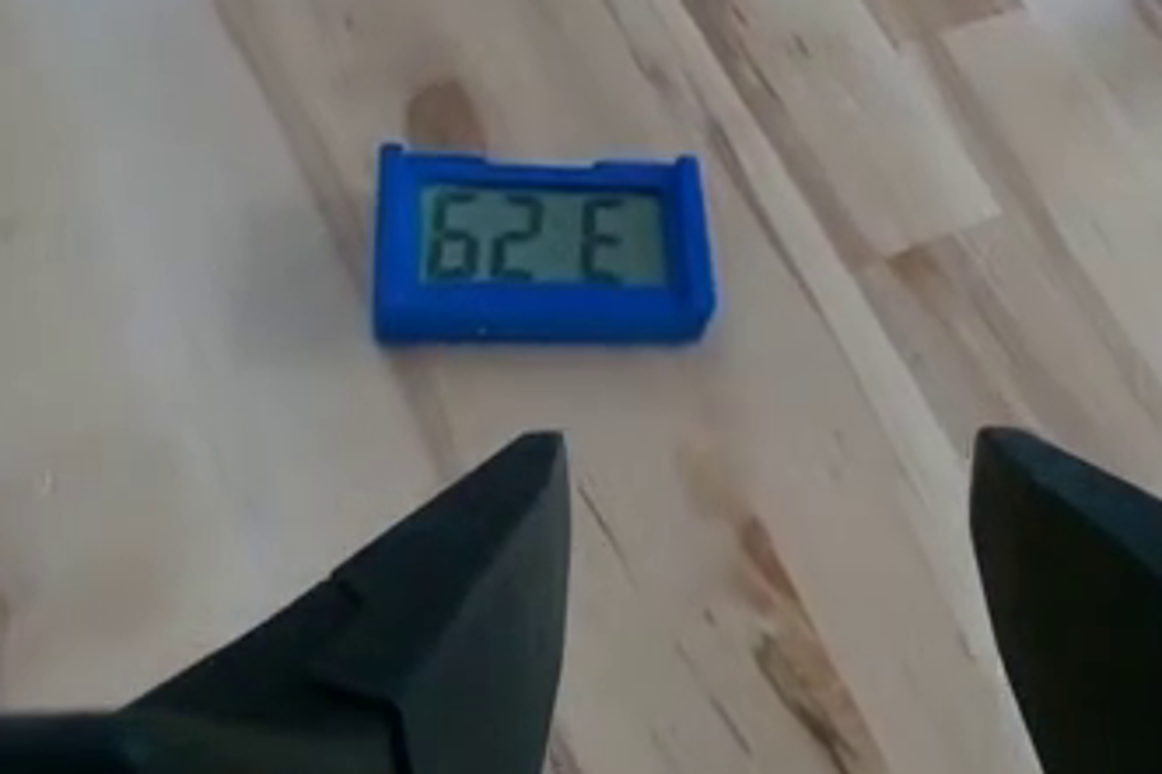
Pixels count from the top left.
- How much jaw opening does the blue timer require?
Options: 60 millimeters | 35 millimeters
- 35 millimeters
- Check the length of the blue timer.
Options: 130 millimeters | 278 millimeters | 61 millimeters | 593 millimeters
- 61 millimeters
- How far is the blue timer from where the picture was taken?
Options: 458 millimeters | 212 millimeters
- 212 millimeters
